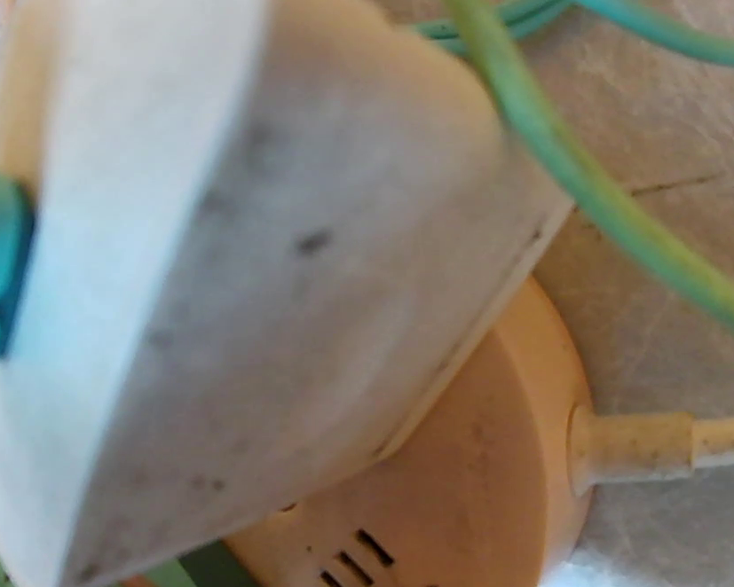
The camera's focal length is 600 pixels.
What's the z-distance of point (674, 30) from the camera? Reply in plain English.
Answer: About 3.2 inches from the camera.
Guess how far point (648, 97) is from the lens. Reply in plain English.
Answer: It's about 3.4 inches away.
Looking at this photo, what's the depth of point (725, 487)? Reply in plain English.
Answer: It's roughly 3.2 inches from the lens.
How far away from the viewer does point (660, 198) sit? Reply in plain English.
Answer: The camera is 3.5 inches from point (660, 198).
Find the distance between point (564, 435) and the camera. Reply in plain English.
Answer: About 3.2 inches from the camera.
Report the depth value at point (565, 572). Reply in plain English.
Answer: It's 3.9 inches away.
